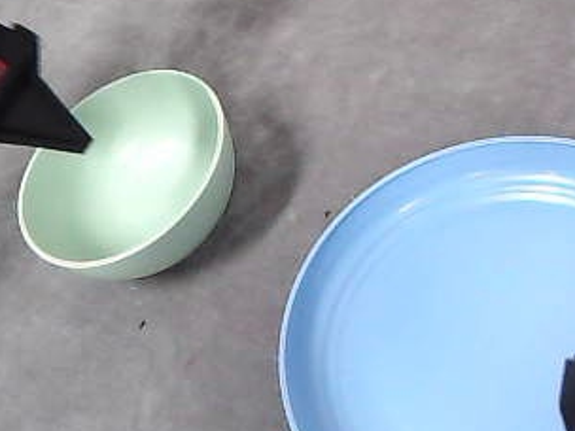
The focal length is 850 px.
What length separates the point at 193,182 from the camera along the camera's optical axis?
1.676ft

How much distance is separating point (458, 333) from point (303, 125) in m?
0.170

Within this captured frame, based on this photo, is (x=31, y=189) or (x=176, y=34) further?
(x=176, y=34)

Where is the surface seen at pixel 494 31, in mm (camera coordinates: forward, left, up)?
(490, -118, 106)

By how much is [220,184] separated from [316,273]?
0.251 feet

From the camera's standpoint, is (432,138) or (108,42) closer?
(432,138)

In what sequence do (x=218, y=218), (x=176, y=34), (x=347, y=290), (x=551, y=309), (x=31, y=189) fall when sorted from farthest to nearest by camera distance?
1. (x=176, y=34)
2. (x=31, y=189)
3. (x=218, y=218)
4. (x=347, y=290)
5. (x=551, y=309)

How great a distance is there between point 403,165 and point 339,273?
79 millimetres

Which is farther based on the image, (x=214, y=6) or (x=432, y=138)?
(x=214, y=6)

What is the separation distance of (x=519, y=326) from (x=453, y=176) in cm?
8.2

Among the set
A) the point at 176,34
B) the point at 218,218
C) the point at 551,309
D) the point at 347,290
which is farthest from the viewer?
the point at 176,34

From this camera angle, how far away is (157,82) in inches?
20.41

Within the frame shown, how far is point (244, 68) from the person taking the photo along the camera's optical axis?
55.6 cm

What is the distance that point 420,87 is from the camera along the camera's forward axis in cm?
49.0

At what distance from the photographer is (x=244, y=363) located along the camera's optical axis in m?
0.438

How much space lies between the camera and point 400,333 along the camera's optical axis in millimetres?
408

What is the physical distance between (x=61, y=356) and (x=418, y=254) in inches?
8.42

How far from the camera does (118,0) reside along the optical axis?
0.655m

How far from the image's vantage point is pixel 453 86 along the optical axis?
48.2cm

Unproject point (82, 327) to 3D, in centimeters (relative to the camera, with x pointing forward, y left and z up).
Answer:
(49.3, 11.9, -6.5)

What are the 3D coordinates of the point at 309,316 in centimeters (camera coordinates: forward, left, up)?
(41.5, -1.0, -4.9)

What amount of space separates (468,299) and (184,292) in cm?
15.9

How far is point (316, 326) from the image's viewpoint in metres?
0.415
